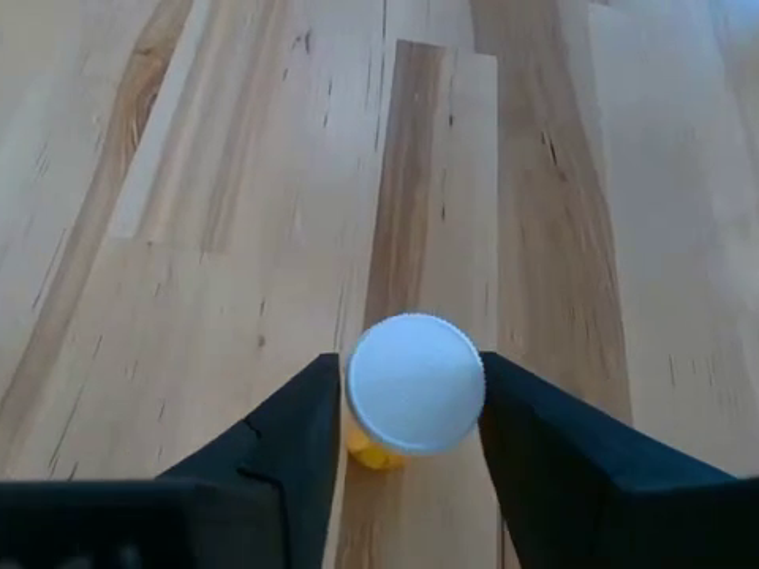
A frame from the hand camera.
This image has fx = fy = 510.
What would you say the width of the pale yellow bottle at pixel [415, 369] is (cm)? Roughly 2.6cm.
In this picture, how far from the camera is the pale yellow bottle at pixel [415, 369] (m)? The camera is 0.094m from the pale yellow bottle at pixel [415, 369].
